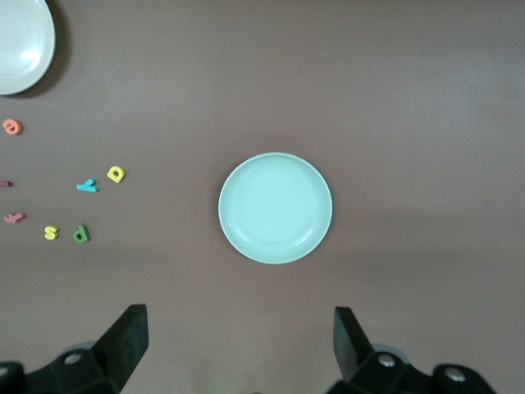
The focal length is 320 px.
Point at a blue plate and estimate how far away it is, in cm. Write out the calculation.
Pixel: (276, 199)
Endpoints: (218, 208), (331, 208)
Size in pixels = 331 − 218 = 113 px
True size ≈ 19.8 cm
Depth = focal length × true size / size in pixels = 320 × 19.8 / 113 = 56.1 cm
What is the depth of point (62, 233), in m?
0.590
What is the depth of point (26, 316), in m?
0.622
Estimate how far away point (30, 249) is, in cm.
59.6
